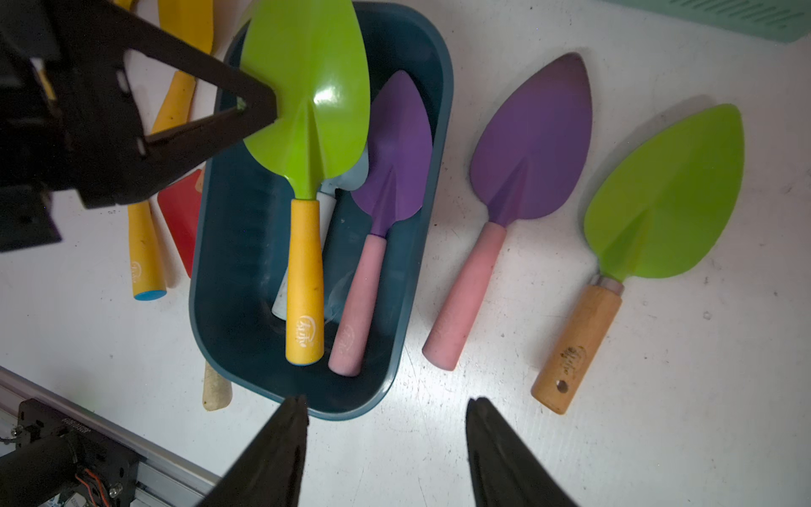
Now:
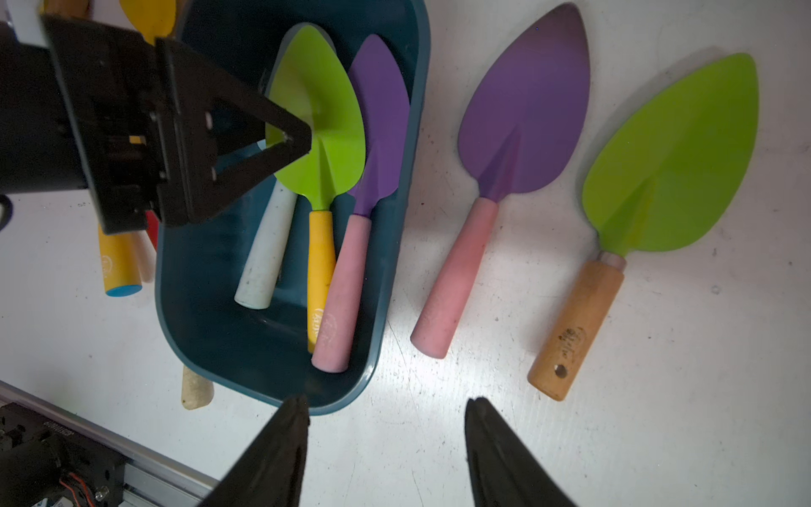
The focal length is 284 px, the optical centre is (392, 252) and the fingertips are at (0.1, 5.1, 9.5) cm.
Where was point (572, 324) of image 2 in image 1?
[573, 343]
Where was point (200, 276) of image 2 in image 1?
[227, 284]
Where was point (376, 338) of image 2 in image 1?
[397, 349]
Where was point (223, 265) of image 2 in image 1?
[247, 275]
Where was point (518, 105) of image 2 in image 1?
[526, 139]
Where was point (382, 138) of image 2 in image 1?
[402, 165]
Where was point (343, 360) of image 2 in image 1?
[357, 366]
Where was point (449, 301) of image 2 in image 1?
[459, 317]
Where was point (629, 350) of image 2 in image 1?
[626, 369]
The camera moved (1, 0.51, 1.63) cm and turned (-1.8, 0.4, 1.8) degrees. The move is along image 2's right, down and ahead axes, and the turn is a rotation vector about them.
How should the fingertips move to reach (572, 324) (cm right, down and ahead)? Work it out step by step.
In image 1: (573, 343)
Lens distortion: small
Corrected for the turn = (573, 343) rotated by (1.8, -0.4, -1.8) degrees = (571, 327)
Disparity in y = 327 − 324 = 3 px, too small to triangulate
Estimated depth ≈ 17.0 cm
Right of the camera ≈ 10.8 cm
Down from the camera ≈ 4.0 cm
From the fingertips = (right, down, depth) − fingertips = (10.8, 4.0, 17.0) − (0.1, 5.1, 9.5) = (10.7, -1.1, 7.5) cm
Would the fingertips close on that exact spot? no
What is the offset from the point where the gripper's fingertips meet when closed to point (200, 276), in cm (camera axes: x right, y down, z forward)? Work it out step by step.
In image 1: (227, 284)
Lens distortion: small
Corrected for the turn = (227, 284) rotated by (1.8, -0.4, -1.8) degrees = (226, 280)
Disparity in x = 226 − 200 = 26 px
Pixels from centre = 226 − 392 = -166 px
Depth = (focal length × move right − pixels from centre × move ahead) ÷ disparity = (284 × 1 − (-166) × 1.63) ÷ 26 = (284 − (-270.58)) ÷ 26 = 554.58 ÷ 26 = 21.3 cm
Right of the camera ≈ -14.4 cm
Down from the camera ≈ 1.6 cm
From the fingertips = (right, down, depth) − fingertips = (-14.4, 1.6, 21.3) − (0.1, 5.1, 9.5) = (-14.5, -3.5, 11.8) cm
Would the fingertips close on that exact spot? no
